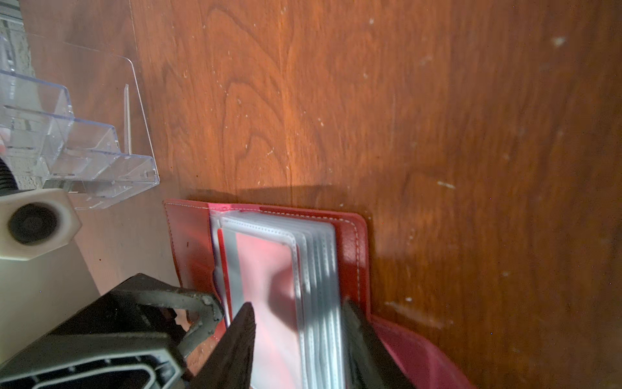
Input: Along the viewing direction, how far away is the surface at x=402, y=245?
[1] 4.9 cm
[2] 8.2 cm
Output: [2] 8.2 cm
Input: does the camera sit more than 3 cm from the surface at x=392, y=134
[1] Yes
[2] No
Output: [1] Yes
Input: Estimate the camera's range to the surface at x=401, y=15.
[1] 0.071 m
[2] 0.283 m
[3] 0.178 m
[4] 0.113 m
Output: [1] 0.071 m
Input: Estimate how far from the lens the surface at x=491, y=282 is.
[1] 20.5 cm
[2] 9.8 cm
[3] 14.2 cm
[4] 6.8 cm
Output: [4] 6.8 cm
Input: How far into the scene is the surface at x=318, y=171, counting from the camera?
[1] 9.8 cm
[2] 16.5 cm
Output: [1] 9.8 cm
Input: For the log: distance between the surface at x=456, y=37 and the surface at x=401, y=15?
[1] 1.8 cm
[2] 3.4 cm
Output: [1] 1.8 cm
